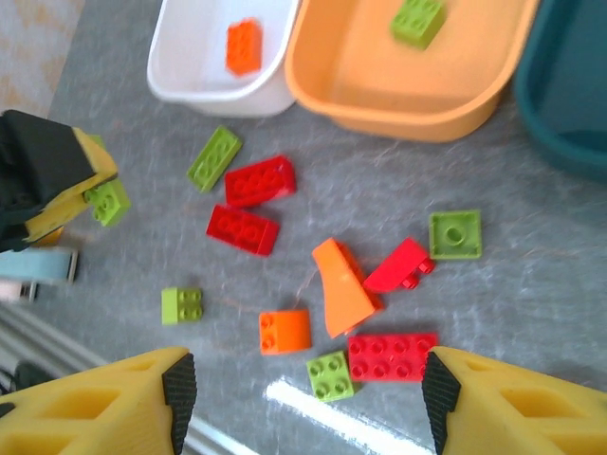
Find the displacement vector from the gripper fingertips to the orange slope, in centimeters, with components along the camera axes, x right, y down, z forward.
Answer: 2.5, 1.1, 17.8
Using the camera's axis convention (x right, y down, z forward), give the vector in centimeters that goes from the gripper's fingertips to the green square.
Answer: 10.2, -2.8, 16.2
